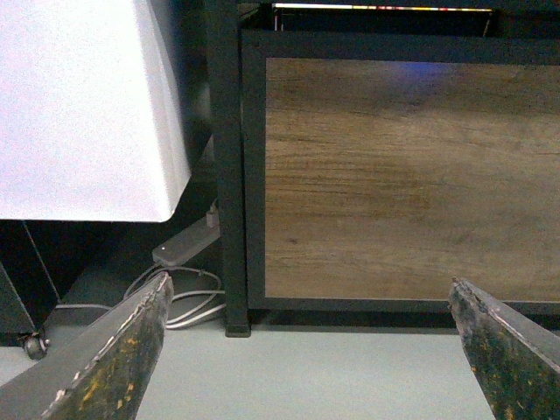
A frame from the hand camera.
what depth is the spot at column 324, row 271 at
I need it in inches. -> That's 23.6 inches.
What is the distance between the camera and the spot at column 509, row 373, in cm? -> Approximately 7.7 centimeters.
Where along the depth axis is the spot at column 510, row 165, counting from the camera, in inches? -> 19.0 inches, roughly.
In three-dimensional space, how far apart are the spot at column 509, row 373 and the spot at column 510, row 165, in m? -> roughly 0.498 meters
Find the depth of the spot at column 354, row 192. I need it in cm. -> I'd say 50.8 centimeters.
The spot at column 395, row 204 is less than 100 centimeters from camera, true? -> yes
